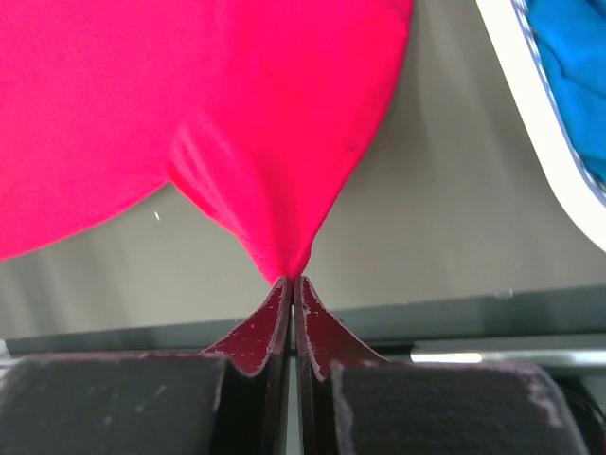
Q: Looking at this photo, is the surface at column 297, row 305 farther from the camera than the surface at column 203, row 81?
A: No
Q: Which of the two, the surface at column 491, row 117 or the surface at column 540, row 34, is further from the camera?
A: surface at column 491, row 117
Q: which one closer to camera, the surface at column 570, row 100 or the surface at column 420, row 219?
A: surface at column 570, row 100
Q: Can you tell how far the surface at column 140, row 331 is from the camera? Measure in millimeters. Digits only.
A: 455
